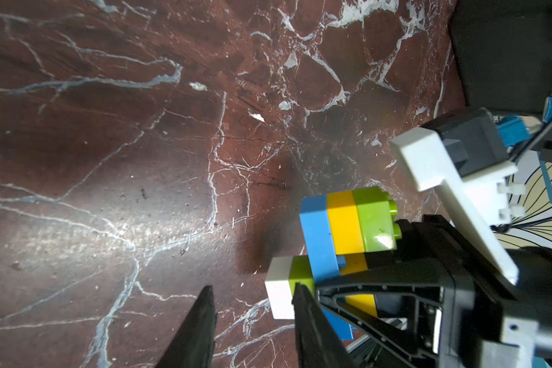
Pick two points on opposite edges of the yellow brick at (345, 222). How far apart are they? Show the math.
True span ≈ 2.0 cm
Opposite edges: (330, 226), (358, 220)
Apparent span = √((358 - 330)² + (226 - 220)²) = 29 px
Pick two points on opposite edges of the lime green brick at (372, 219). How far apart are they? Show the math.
True span ≈ 2.7 cm
Opposite edges: (359, 222), (396, 214)
Apparent span = √((396 - 359)² + (222 - 214)²) = 38 px
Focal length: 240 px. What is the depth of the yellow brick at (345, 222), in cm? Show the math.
Depth = focal length · true span / apparent span = 240 · 2.0 / 29 = 16.6 cm
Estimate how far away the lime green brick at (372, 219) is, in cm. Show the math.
Depth = focal length · true span / apparent span = 240 · 2.7 / 38 = 17.1 cm
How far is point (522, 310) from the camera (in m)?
0.122
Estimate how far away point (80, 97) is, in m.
0.114
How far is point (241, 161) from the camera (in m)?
0.178
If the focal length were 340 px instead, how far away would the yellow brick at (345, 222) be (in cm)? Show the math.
Depth = focal length · true span / apparent span = 340 · 2.0 / 29 = 23.4 cm
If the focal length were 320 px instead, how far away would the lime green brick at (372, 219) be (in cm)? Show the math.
Depth = focal length · true span / apparent span = 320 · 2.7 / 38 = 22.7 cm
